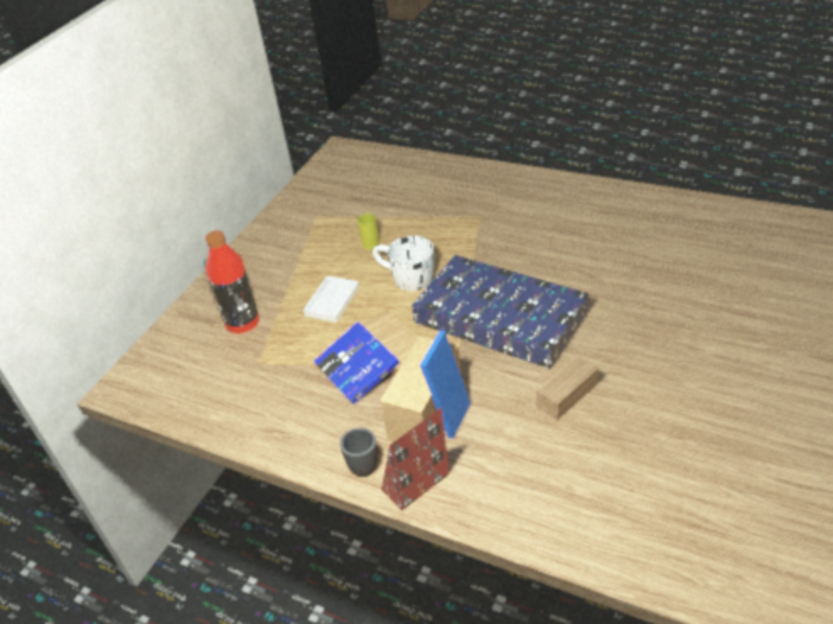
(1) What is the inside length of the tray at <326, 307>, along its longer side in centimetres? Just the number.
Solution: 8.6
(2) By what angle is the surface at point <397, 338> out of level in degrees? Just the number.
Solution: 0
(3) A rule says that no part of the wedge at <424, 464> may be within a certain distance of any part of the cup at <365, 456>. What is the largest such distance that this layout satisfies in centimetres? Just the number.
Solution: 2.8
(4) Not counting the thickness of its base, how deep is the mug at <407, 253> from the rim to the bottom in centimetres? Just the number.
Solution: 6.2
